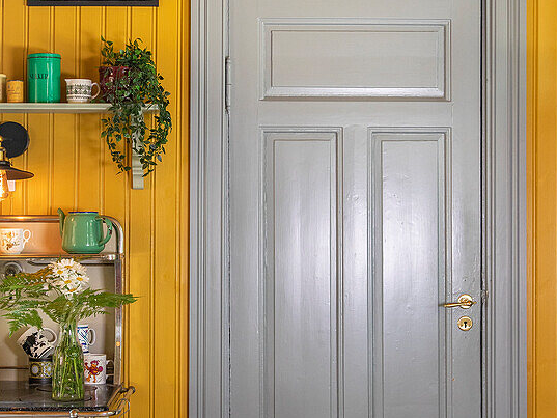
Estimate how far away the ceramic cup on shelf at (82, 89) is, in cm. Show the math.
Edges: (66, 90), (99, 90)
Real size ≈ 11.1 cm
Size in the image = 99 - 66 = 33 px
Focal length ≈ 930 px
Distance = focal length · real size / size in the image = 930 · 11.1 / 33 = 312.8 cm
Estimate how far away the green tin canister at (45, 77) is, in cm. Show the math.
Edges: (43, 52), (43, 102)
Real size ≈ 16.5 cm
Size in the image = 102 - 52 = 50 px
Distance = focal length · real size / size in the image = 930 · 16.5 / 50 = 306.9 cm
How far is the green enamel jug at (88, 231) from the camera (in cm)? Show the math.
Edges: (59, 229), (112, 229)
Real size ≈ 17.3 cm
Size in the image = 112 - 59 = 53 px
Distance = focal length · real size / size in the image = 930 · 17.3 / 53 = 303.6 cm
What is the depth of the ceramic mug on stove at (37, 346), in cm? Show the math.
Edges: (17, 341), (56, 341)
Real size ≈ 13.1 cm
Size in the image = 56 - 17 = 39 px
Distance = focal length · real size / size in the image = 930 · 13.1 / 39 = 312.4 cm
